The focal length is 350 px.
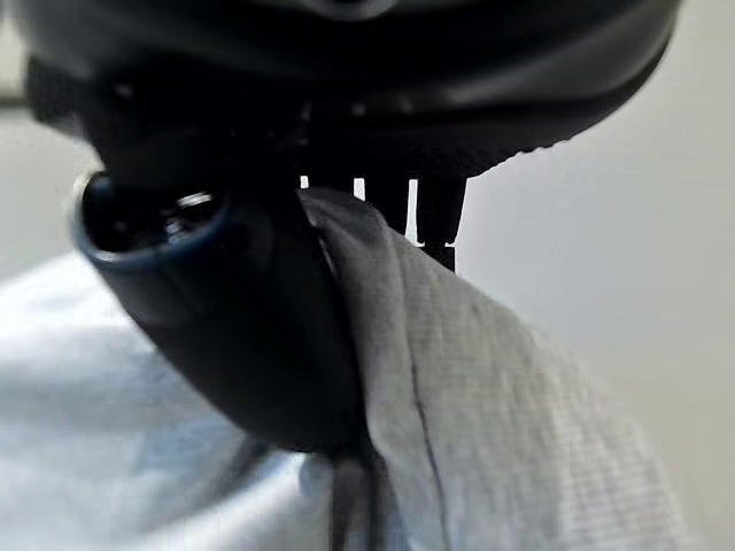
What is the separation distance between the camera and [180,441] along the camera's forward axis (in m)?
0.12

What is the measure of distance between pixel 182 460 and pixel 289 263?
88 millimetres

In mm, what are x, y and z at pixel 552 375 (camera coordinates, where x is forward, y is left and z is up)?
(89, -48, -23)

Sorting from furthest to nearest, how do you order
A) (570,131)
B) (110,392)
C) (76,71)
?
(110,392) > (570,131) > (76,71)

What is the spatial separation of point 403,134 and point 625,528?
0.319ft

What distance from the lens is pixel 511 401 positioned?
83mm

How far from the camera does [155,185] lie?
6.3cm

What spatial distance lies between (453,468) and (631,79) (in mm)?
87

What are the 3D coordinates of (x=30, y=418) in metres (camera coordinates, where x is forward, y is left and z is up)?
(0.131, 0.128, -0.050)

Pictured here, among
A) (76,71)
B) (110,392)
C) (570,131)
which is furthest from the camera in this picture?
(110,392)

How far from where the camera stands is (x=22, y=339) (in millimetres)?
137

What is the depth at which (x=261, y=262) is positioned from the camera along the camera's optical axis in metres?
0.06

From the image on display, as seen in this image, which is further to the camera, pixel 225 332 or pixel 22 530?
pixel 22 530

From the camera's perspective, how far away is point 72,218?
0.203 ft

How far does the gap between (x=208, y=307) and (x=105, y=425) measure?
0.11 m

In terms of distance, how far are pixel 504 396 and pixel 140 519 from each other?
0.12 metres

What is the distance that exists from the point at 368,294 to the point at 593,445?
6.5cm

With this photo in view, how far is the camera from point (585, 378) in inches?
3.67

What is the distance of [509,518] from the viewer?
0.08 m

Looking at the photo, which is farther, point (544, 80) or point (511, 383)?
point (511, 383)

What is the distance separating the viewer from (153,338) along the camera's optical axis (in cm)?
7.1

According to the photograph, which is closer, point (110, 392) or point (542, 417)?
point (542, 417)

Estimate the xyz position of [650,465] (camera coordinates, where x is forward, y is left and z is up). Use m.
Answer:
(0.084, -0.069, -0.043)
